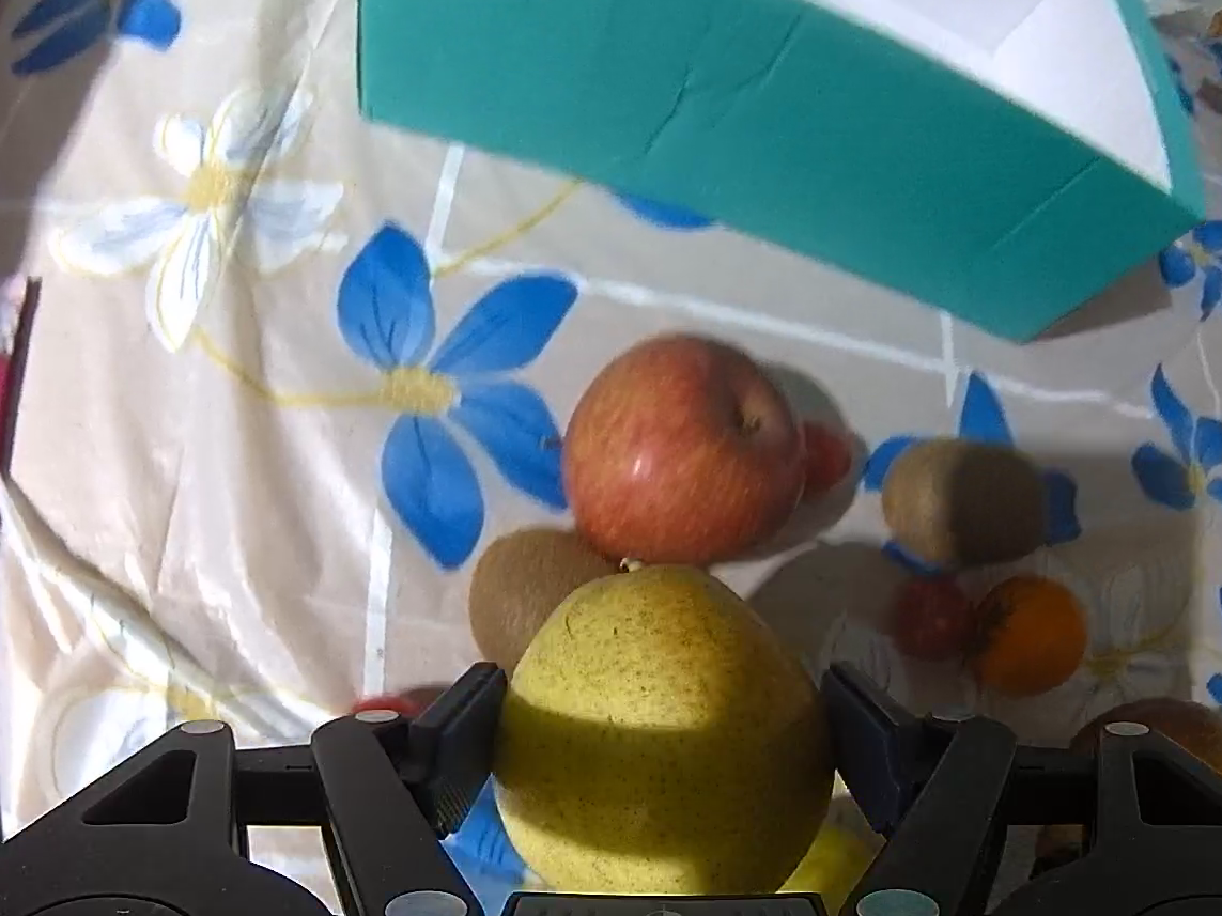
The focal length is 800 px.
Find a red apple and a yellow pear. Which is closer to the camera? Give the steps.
Red apple: at (685, 462), depth ≈ 19.4 cm
Yellow pear: at (661, 757), depth ≈ 10.8 cm
Compare the depths: 10.8 < 19.4
Answer: yellow pear
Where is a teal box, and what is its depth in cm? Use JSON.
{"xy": [768, 9], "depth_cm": 18.5}
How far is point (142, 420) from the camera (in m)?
0.207
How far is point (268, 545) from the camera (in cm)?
20.9
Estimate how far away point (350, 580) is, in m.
0.215
